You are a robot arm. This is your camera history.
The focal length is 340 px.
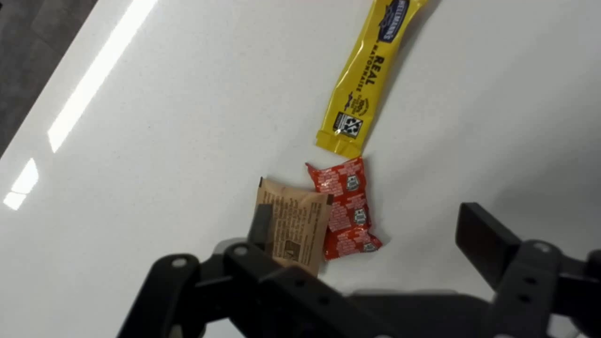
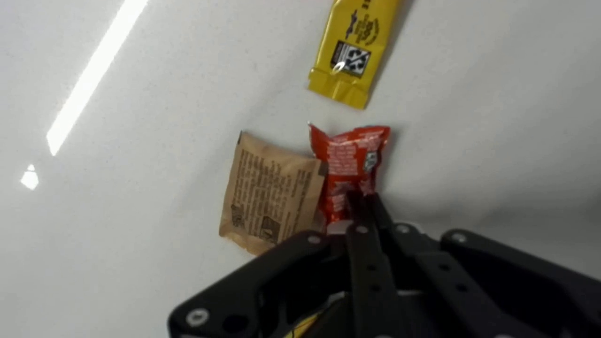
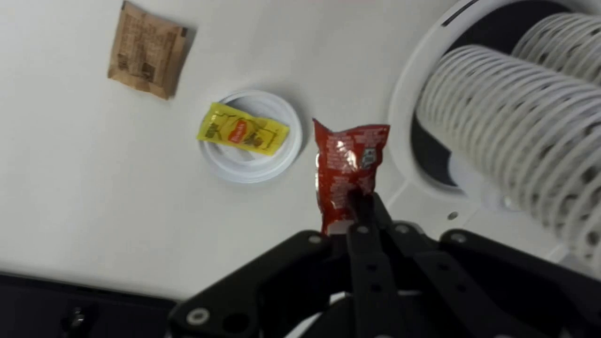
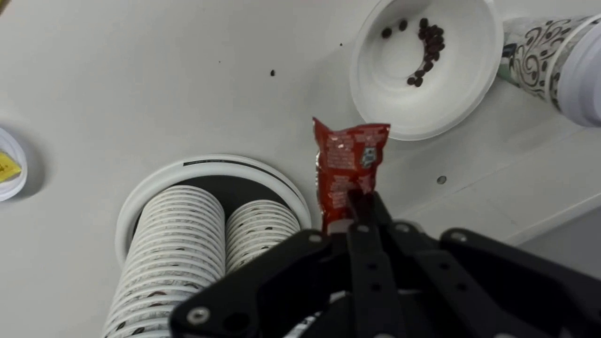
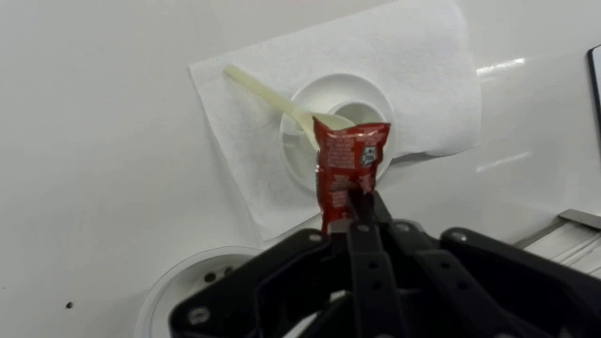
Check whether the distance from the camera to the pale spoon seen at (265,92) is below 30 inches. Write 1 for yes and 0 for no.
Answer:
1
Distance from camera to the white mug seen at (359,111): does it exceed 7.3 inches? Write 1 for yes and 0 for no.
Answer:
1
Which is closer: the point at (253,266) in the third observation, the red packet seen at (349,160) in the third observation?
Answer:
point at (253,266) in the third observation
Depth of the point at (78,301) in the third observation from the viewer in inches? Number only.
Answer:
14.6
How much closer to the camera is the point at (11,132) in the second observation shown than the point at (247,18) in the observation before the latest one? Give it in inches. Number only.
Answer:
5.4
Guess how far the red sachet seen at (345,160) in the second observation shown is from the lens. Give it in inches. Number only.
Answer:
6.1
